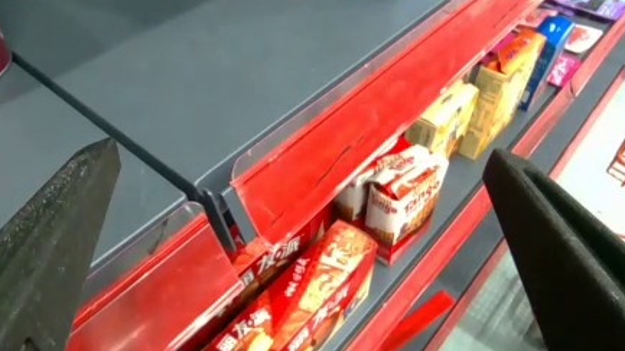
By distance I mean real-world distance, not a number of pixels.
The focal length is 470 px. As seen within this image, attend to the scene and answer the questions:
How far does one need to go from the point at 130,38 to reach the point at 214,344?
1.014 ft

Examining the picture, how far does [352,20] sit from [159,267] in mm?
197

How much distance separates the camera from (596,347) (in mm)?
91

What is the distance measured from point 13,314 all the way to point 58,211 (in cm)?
2.7

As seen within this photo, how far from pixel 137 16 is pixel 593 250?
0.949 feet

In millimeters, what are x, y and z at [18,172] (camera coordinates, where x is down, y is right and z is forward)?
(-1, -134, 209)

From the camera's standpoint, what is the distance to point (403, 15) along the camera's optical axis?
31.1cm

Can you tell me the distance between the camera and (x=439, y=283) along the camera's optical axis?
107.0cm

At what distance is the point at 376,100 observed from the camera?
0.271 metres

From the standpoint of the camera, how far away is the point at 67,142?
0.224 metres

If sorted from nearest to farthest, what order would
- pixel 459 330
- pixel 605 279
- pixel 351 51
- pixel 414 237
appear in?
pixel 605 279 < pixel 351 51 < pixel 414 237 < pixel 459 330

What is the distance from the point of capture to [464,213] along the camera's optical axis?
74.3 cm

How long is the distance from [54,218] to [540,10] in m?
1.182

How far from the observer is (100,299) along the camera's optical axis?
0.550 feet

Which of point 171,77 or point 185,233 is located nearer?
point 185,233

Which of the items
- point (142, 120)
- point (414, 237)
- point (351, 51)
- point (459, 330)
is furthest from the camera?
point (459, 330)

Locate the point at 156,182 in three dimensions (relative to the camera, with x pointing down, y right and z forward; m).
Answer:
(0.003, -0.068, 0.206)

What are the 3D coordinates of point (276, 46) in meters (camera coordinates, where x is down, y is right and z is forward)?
(-0.074, -0.022, 0.283)

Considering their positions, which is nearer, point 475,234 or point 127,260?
point 127,260

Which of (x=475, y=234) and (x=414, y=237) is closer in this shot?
(x=414, y=237)

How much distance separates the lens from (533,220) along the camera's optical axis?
111 mm

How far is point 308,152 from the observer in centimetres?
23.8

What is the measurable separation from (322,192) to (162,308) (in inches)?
3.82
